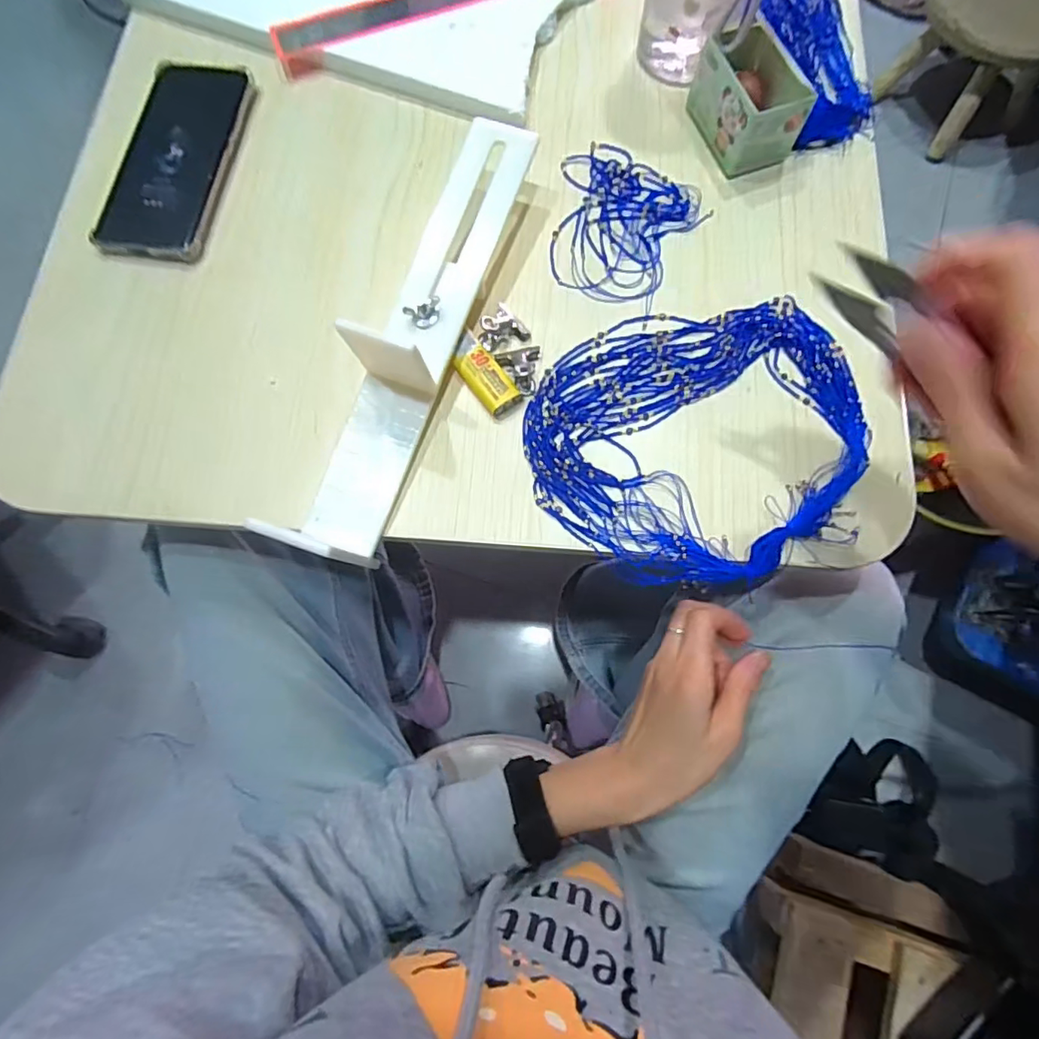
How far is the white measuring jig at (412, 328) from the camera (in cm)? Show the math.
Edges: (479, 119), (307, 550)
True size across the line of sight ≈ 28.7 cm
Size in pixels = √((479 - 307)² + (550 - 119)²) = 464 px
Focal length ≈ 540 px
Depth = focal length · true size / size in pixels = 540 · 28.7 / 464 = 33.4 cm
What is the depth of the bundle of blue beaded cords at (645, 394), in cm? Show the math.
Edges: (523, 442), (869, 442)
True size across the line of sight ≈ 21.5 cm
Size in pixels = 869 - 523 = 346 px
Depth = focal length · true size / size in pixels = 540 · 21.5 / 346 = 33.6 cm
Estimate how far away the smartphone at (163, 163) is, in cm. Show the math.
Edges: (207, 66), (140, 258)
True size across the line of sight ≈ 14.8 cm
Size in pixels = √((207 - 140)² + (258 - 66)²) = 203 px
Depth = focal length · true size / size in pixels = 540 · 14.8 / 203 = 39.4 cm
